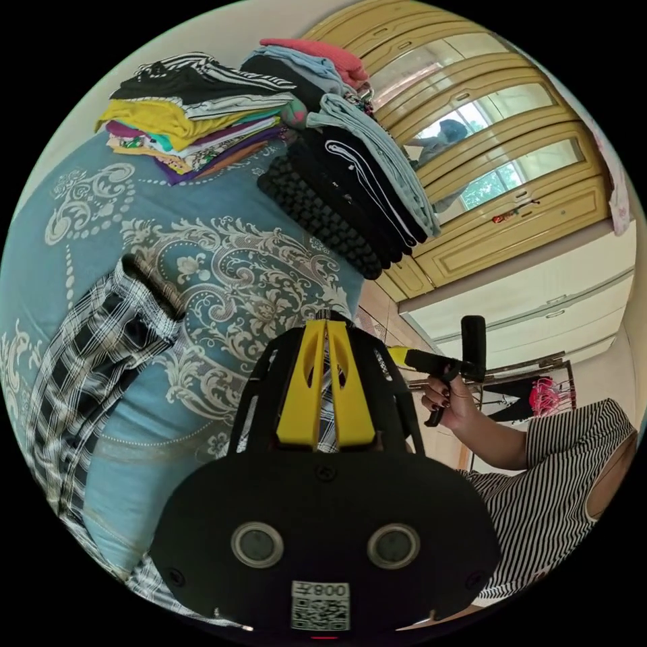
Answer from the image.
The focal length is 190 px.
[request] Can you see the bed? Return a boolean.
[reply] true
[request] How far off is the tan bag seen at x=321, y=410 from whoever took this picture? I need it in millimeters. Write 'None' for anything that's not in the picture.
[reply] None
